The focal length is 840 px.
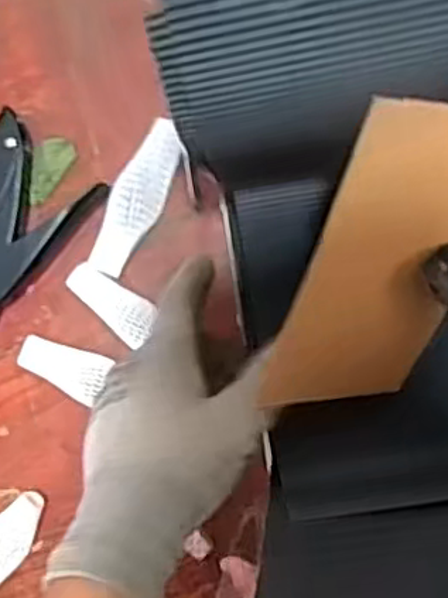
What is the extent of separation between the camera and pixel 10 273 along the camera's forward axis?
0.470 metres

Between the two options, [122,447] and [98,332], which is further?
[98,332]

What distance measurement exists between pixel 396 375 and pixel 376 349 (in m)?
0.030

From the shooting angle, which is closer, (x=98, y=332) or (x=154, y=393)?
(x=154, y=393)

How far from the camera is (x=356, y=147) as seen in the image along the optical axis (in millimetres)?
281

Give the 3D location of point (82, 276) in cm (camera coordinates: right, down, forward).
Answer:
(-7.9, -1.2, 46.6)

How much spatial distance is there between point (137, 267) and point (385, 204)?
204mm

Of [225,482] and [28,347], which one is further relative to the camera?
[28,347]

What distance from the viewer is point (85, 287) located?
0.466 meters

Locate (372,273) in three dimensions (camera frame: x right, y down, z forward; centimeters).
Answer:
(5.6, -0.9, 31.8)

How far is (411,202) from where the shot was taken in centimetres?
30.0

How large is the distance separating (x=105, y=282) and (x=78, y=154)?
7.7cm

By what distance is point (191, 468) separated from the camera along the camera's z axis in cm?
35.0

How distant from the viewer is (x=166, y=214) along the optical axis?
0.479 metres

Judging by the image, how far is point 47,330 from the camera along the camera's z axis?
1.582 feet

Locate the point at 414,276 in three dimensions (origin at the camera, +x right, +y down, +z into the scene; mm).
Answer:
(75, -9, 330)

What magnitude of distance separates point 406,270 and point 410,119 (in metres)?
0.069

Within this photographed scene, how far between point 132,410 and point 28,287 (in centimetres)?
15.1

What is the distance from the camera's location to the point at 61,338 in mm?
480

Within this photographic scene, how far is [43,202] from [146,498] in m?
0.211

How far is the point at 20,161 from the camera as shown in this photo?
467 mm
